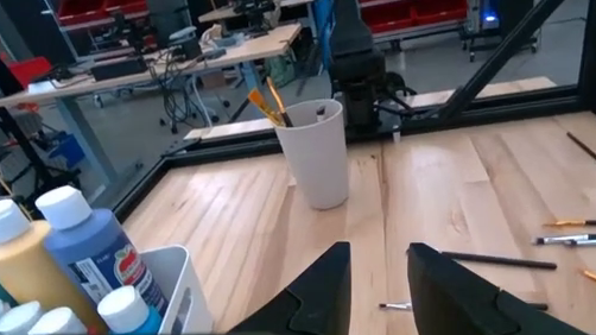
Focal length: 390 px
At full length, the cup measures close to 13.7 cm.
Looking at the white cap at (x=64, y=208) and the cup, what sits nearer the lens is the white cap.
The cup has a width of 7.1 cm.
